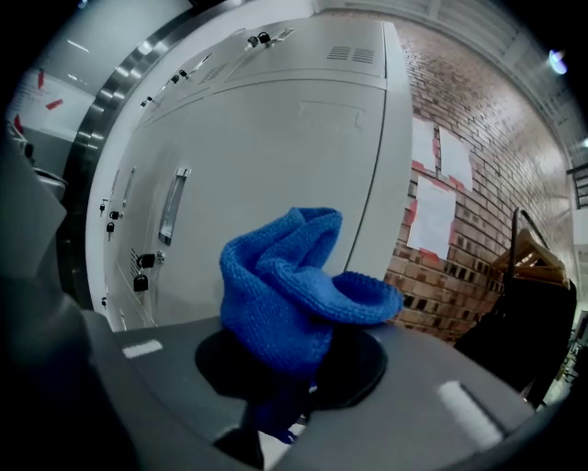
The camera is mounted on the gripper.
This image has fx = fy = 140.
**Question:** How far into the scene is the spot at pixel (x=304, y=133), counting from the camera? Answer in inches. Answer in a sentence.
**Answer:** The photo places the spot at pixel (x=304, y=133) at a depth of 5 inches.

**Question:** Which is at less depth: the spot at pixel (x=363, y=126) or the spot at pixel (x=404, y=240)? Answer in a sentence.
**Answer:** Of the spot at pixel (x=404, y=240) and the spot at pixel (x=363, y=126), the one nearer the lens is the spot at pixel (x=363, y=126).

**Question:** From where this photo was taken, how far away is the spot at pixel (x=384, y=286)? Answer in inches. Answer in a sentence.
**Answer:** In camera coordinates, the spot at pixel (x=384, y=286) has a depth of 3 inches.

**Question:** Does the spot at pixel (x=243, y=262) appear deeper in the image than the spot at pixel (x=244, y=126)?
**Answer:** nope

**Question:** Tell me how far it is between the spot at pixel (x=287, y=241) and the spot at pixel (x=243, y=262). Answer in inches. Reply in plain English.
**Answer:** Straight-line distance, the spot at pixel (x=287, y=241) to the spot at pixel (x=243, y=262): 1 inch.

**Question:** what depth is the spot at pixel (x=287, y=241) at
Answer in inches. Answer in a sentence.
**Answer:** The estimated depth of the spot at pixel (x=287, y=241) from the camera is 3 inches.

